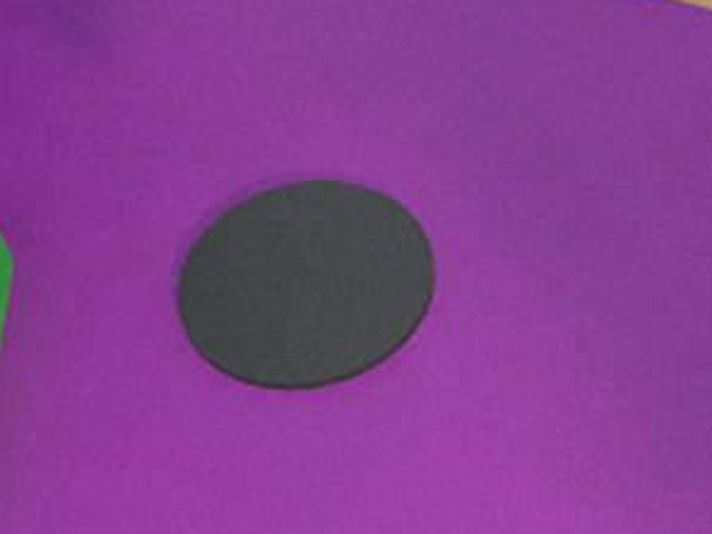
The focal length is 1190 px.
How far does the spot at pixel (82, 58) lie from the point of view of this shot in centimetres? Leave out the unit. 50.5
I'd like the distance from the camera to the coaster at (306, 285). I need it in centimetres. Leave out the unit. 40.3
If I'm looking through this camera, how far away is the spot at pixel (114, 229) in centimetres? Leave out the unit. 43.8
